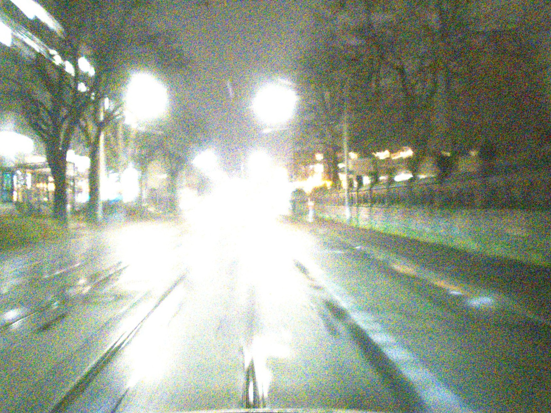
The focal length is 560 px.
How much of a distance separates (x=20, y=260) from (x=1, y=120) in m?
36.7

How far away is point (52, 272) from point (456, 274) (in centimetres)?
855

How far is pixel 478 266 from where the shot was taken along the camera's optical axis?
1243 centimetres

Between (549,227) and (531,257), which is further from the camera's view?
(531,257)

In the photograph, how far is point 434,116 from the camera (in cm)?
2810

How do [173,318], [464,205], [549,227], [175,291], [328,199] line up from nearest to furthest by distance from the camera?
[173,318]
[175,291]
[549,227]
[464,205]
[328,199]

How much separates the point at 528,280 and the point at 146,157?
4176 cm

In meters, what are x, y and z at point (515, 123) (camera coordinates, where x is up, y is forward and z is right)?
(2.62, 18.60, 7.93)

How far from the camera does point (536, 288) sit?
9.19m

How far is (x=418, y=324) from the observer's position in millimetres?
7283

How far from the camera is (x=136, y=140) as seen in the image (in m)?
45.8

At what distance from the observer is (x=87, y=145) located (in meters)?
38.3

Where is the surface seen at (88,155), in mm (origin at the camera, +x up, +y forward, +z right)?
(3492, 39104, -13297)

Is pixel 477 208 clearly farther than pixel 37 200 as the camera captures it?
No

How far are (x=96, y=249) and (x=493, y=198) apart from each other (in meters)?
12.1

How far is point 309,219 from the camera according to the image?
41041 millimetres

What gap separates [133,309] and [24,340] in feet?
6.10

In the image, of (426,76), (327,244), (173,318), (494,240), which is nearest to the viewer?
(173,318)

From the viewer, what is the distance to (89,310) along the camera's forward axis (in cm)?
776

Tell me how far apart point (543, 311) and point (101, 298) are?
6.52 meters

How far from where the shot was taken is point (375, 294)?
9.41 metres

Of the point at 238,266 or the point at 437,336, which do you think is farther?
the point at 238,266

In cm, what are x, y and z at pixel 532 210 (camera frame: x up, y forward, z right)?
(-8, 1307, 595)
